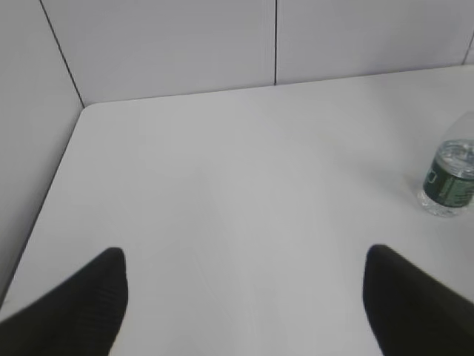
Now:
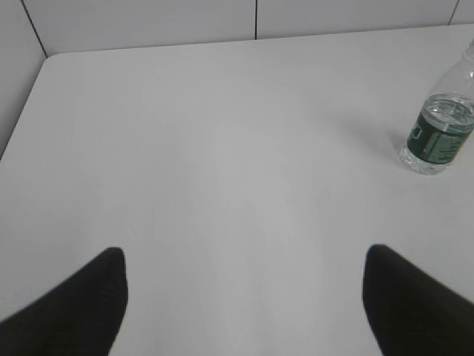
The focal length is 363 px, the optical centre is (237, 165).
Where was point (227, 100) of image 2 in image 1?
[248, 144]
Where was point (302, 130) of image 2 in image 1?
[321, 173]
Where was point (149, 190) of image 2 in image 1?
[177, 232]
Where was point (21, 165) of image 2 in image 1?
[61, 208]
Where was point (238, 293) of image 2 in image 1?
[261, 335]
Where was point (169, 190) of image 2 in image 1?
[196, 232]
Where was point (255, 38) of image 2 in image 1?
[275, 83]
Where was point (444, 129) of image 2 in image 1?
[458, 174]
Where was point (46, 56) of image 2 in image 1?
[83, 107]
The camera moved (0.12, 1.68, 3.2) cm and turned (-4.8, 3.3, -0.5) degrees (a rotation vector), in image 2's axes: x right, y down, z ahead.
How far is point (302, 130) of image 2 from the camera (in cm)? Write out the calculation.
Same point in image 1: (321, 173)
Lens distortion: small
Corrected for the turn = (321, 173) rotated by (4.8, -3.3, 0.5) degrees = (299, 143)
Shift in y = 143 - 130 = 13 px
Pixels from centre = 143 - 165 = -22 px
Depth = (focal length * move down - pixels from centre * move ahead) / shift = (363 * 1.68 - (-22) * 3.2) / 13 = (609.84 - (-70.4)) / 13 = 680.24 / 13 = 52.3 cm
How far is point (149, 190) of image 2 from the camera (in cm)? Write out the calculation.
Same point in image 1: (177, 232)
Lens distortion: small
Corrected for the turn = (177, 232) rotated by (4.8, -3.3, 0.5) degrees = (156, 201)
Shift in y = 201 - 190 = 11 px
Pixels from centre = 201 - 165 = 36 px
Depth = (focal length * move down - pixels from centre * move ahead) / shift = (363 * 1.68 - 36 * 3.2) / 11 = (609.84 - 115.2) / 11 = 494.64 / 11 = 45.0 cm
